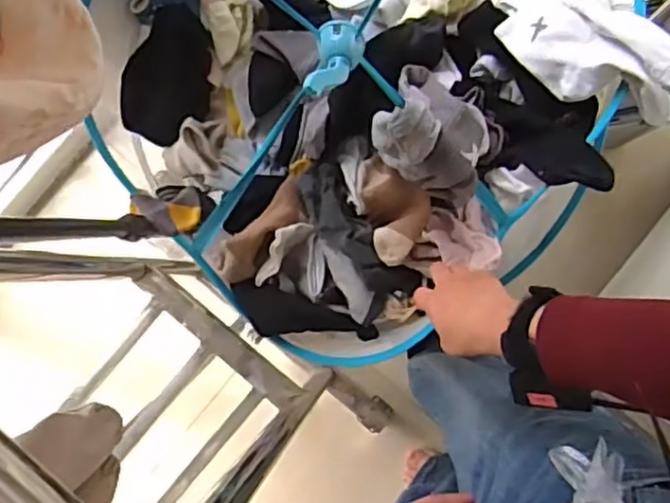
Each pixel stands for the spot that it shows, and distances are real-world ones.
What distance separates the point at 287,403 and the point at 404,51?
20.33 inches

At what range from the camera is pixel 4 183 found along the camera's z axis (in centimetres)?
137.6

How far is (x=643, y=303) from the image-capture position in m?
0.416

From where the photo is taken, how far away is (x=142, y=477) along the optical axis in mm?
1340

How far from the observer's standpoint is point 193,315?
1.017 meters

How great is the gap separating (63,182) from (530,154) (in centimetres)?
107.3

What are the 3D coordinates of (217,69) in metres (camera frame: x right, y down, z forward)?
(-0.147, -0.229, 0.846)

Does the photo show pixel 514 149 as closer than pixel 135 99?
Yes

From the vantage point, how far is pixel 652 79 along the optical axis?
0.598 meters

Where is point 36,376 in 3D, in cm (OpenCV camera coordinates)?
(-61.1, 25.5, 144.7)

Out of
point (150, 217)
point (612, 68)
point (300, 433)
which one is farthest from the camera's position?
point (300, 433)

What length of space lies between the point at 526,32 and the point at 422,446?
0.864 m

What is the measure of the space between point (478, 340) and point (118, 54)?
61.0 cm

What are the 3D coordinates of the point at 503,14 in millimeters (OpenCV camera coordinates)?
(180, -252, 692)

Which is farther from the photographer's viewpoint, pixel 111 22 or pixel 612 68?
pixel 111 22

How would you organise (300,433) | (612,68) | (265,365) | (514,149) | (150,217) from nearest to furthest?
(612,68), (514,149), (150,217), (265,365), (300,433)

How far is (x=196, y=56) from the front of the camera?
2.751 ft

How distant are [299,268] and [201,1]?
0.358 metres

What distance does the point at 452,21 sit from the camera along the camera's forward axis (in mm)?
741

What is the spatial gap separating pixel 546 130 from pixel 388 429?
0.805 meters

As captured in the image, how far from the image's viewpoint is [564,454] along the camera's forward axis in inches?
18.68

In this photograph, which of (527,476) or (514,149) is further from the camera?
(514,149)

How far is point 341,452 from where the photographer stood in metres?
1.358
